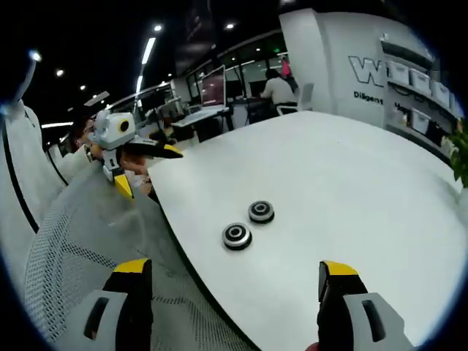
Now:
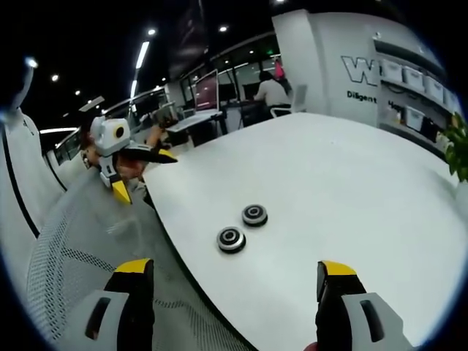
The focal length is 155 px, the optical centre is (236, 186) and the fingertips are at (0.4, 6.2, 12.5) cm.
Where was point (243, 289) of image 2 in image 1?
[248, 287]
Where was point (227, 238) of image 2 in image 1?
[232, 234]
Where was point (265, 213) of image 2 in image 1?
[271, 210]
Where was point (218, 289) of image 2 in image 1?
[222, 286]
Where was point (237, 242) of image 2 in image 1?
[243, 239]
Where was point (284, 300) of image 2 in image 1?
[288, 299]
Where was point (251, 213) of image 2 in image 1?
[257, 210]
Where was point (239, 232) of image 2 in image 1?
[245, 229]
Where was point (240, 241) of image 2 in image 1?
[246, 238]
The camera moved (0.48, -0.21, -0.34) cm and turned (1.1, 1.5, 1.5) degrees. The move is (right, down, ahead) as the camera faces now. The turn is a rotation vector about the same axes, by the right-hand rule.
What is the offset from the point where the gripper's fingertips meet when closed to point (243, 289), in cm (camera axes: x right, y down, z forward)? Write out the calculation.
Match in image 1: (248, 287)
Lens distortion: too large to triangulate
Depth ≈ 16.8 cm
Right of the camera ≈ 1.0 cm
Down from the camera ≈ 13.4 cm
From the fingertips = (right, down, depth) - fingertips = (1.0, 13.4, 16.8) - (0.4, 6.2, 12.5) = (0.6, 7.2, 4.3) cm
Between the fingers? no
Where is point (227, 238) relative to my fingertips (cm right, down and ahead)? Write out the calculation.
Match in image 1: (232, 234)
Lens distortion: small
With the camera's turn undone = (232, 234) rotated by (-1.1, -1.5, -1.5) degrees = (229, 237)
Disparity in x = 229 - 227 = 2 px, too small to triangulate
Depth ≈ 22.4 cm
Right of the camera ≈ -1.4 cm
Down from the camera ≈ 7.8 cm
From the fingertips = (right, down, depth) - fingertips = (-1.4, 7.8, 22.4) - (0.4, 6.2, 12.5) = (-1.8, 1.6, 9.9) cm
Between the fingers? no
